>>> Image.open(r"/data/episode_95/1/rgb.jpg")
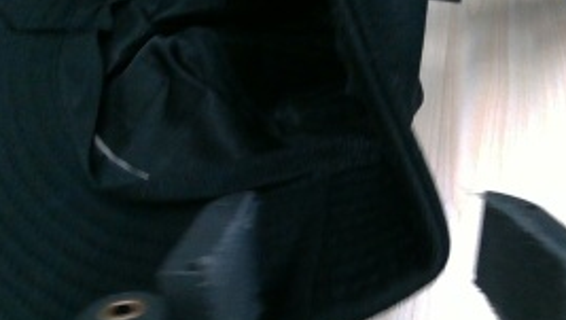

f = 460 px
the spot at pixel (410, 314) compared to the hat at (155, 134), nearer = the spot at pixel (410, 314)
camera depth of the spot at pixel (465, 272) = 0.182 metres
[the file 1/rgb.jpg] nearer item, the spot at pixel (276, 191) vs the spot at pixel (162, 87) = the spot at pixel (276, 191)
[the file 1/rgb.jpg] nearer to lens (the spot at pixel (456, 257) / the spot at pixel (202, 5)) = the spot at pixel (456, 257)
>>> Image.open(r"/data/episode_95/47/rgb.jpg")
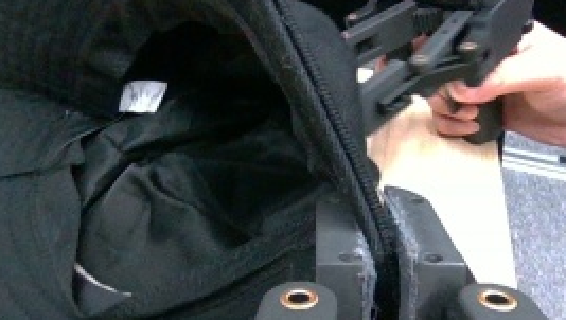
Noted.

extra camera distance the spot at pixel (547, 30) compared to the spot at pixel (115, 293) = 0.051 metres
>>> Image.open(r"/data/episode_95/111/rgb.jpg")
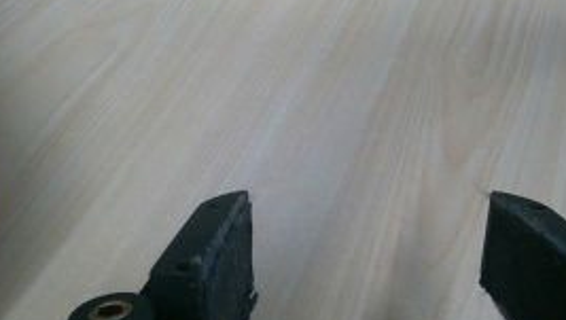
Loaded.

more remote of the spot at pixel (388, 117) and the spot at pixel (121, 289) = the spot at pixel (388, 117)
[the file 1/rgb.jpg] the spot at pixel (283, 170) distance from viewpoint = 0.205 metres
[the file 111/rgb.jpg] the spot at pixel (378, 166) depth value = 0.170 metres
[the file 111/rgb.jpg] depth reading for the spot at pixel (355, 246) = 0.150 metres
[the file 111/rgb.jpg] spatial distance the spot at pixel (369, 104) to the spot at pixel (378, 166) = 0.031 metres
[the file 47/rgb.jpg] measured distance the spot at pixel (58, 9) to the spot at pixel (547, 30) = 0.267 metres
